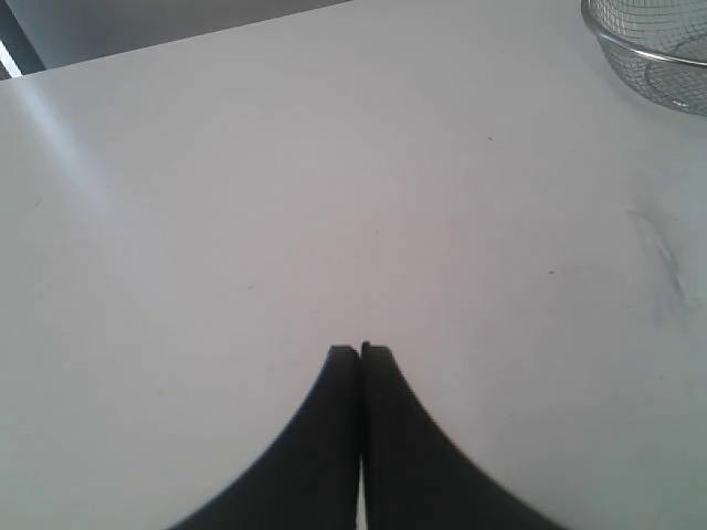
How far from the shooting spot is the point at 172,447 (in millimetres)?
263

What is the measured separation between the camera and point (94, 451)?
0.883 feet

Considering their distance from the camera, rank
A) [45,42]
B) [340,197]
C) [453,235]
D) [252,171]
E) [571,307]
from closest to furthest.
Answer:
[571,307] → [453,235] → [340,197] → [252,171] → [45,42]

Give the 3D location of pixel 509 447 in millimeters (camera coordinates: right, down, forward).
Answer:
(68, 89, 236)

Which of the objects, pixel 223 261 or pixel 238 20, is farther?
pixel 238 20

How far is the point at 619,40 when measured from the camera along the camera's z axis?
340 millimetres

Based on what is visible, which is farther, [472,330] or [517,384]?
[472,330]

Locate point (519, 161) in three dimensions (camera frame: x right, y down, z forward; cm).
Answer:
(11.5, -5.4, 37.3)

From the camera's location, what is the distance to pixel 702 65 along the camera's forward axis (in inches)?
11.92

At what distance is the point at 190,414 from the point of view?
0.900ft

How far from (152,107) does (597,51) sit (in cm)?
40.4

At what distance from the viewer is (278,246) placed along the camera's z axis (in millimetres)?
352

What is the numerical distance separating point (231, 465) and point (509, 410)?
0.425 ft

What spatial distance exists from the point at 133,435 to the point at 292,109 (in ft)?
0.985

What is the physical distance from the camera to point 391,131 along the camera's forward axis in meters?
0.426

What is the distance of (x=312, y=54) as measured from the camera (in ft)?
1.816

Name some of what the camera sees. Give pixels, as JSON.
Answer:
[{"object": "basket", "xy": [652, 50]}]

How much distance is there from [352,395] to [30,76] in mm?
699
